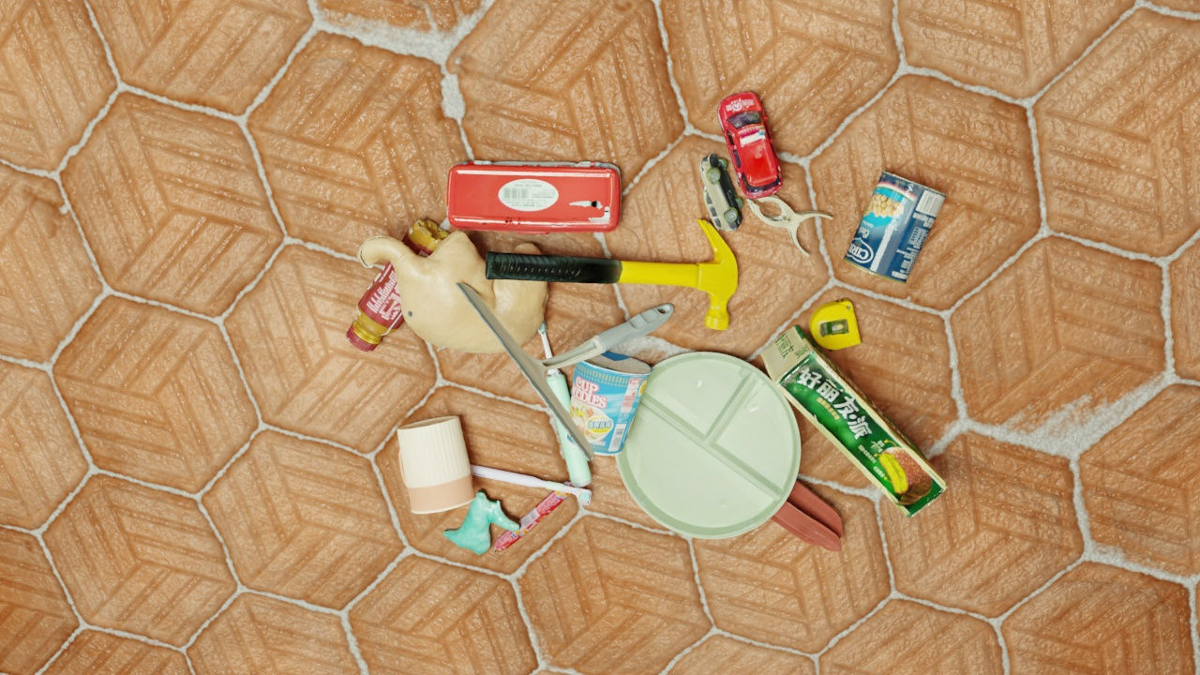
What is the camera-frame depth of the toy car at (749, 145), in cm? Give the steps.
Edge pixels: (736, 93), (766, 196)
Physical span parallel to the image plane ≈ 11.9 cm
Apparent span = √((766 − 736)² + (196 − 93)²) = 107 px
Focal length ≈ 860 px
Depth = focal length × physical span ÷ apparent span = 860 × 11.9 ÷ 107 = 95.6 cm
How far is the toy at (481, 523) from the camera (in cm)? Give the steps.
Edge pixels: (499, 500), (460, 547)
Physical span parallel to the image plane ≈ 8.0 cm
Apparent span = √((499 − 460)² + (547 − 500)²) = 61 px
Depth = focal length × physical span ÷ apparent span = 860 × 8.0 ÷ 61 = 112.8 cm
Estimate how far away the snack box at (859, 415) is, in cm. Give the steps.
Edge pixels: (772, 342), (930, 502)
Physical span parallel to the image plane ≈ 26.8 cm
Apparent span = √((930 − 772)² + (502 − 342)²) = 225 px
Depth = focal length × physical span ÷ apparent span = 860 × 26.8 ÷ 225 = 102.4 cm
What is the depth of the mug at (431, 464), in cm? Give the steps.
Edge pixels: (424, 420), (446, 510)
Physical span parallel to the image plane ≈ 11.8 cm
Apparent span = √((446 − 424)² + (510 − 420)²) = 93 px
Depth = focal length × physical span ÷ apparent span = 860 × 11.8 ÷ 93 = 109.1 cm
